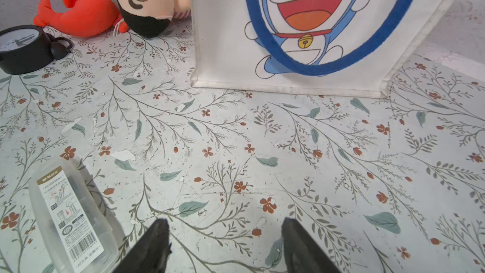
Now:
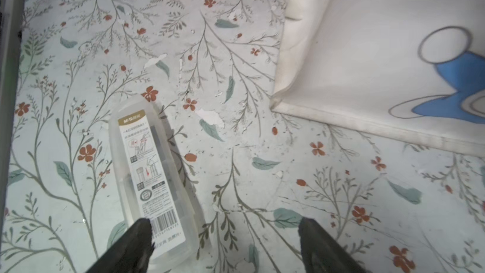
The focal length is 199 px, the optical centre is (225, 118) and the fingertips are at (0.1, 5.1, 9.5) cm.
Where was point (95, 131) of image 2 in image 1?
[17, 199]
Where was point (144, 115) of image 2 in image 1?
[61, 169]
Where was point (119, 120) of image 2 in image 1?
[38, 181]
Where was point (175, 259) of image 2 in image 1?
[98, 268]
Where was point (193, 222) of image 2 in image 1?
[111, 236]
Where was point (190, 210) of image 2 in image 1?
[108, 228]
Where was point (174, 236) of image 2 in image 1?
[94, 251]
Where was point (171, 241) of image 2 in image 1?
[92, 256]
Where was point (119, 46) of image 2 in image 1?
[36, 121]
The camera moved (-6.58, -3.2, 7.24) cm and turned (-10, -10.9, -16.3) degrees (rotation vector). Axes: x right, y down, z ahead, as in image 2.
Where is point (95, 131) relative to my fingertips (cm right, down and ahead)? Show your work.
Match in image 1: (17, 199)
Lens distortion: small, but non-square pixels can throw off triangulation
Depth by eye ≈ 19.5 cm
Right of the camera = (x − centre x) × depth / focal length = (95 − 225) × 19.5 / 199 = -12.7 cm
Down from the camera = (y − centre y) × depth / focal length = (131 − 118) × 19.5 / 199 = 1.3 cm
From the fingertips = (right, down, depth) − fingertips = (-12.7, 1.3, 19.5) − (0.1, 5.1, 9.5) = (-12.8, -3.8, 10.0) cm
Would the fingertips close on that exact spot? no
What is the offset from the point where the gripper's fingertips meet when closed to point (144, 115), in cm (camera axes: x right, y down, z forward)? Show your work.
Match in image 1: (61, 169)
Lens distortion: small
With the camera's turn undone = (61, 169) rotated by (10, 10.9, 16.3) degrees = (115, 93)
Disparity in x = 115 − 144 = -29 px
Pixels from centre = 115 − 225 = -110 px
Depth = (focal length × move right − pixels from centre × move ahead) / disparity = (199 × (-6.58) − (-110) × 7.24) / (-29) = (-1309.42 − (-796.4)) / (-29) = -513.02 / (-29) = 17.7 cm
Right of the camera = (x − centre x) × depth / focal length = (144 − 225) × 17.7 / 199 = -7.2 cm
Down from the camera = (y − centre y) × depth / focal length = (115 − 118) × 17.7 / 199 = -0.3 cm
From the fingertips = (right, down, depth) − fingertips = (-7.2, -0.3, 17.7) − (0.1, 5.1, 9.5) = (-7.3, -5.4, 8.2) cm
Would the fingertips close on that exact spot? no
